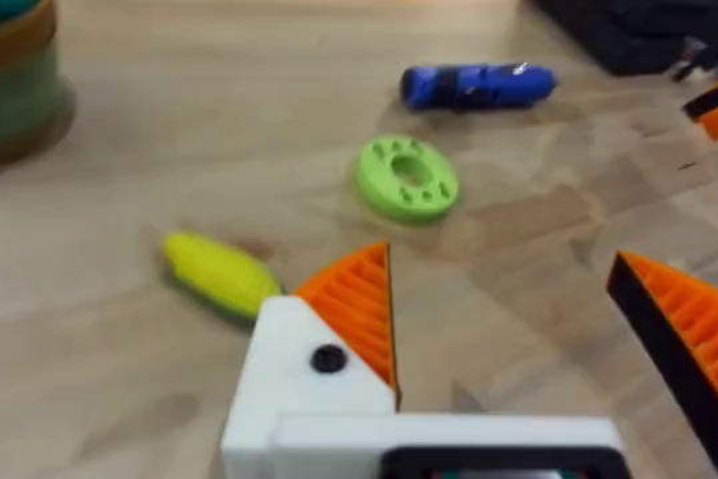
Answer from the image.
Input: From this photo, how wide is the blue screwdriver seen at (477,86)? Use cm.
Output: 4.9 centimetres.
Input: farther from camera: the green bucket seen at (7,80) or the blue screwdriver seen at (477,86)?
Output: The blue screwdriver.
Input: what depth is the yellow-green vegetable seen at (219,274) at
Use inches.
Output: 11.1 inches.
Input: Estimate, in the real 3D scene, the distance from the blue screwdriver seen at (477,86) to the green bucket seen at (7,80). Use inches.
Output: 15.1 inches.
